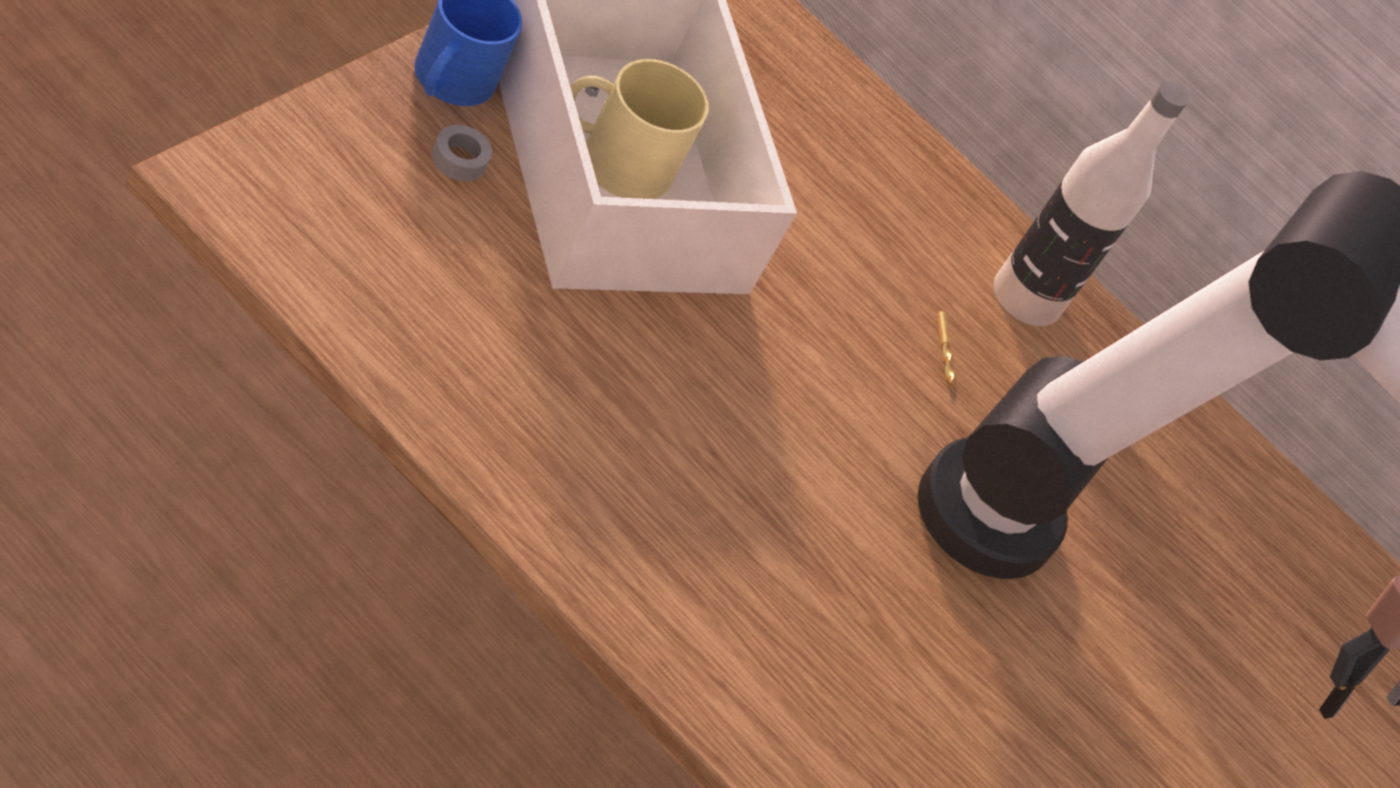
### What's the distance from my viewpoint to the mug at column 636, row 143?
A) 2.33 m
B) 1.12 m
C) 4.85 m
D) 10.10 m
A)

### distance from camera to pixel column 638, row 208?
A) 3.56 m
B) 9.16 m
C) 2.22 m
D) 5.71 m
C)

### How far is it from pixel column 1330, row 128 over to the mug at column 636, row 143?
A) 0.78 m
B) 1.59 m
A)

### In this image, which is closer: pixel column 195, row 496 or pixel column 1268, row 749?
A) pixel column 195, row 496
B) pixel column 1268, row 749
B)

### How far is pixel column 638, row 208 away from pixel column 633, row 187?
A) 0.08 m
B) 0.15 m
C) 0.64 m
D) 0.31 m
B)

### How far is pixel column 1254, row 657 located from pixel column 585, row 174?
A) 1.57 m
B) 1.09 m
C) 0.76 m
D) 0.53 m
C)

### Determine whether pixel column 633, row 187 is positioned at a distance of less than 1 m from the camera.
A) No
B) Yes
A)

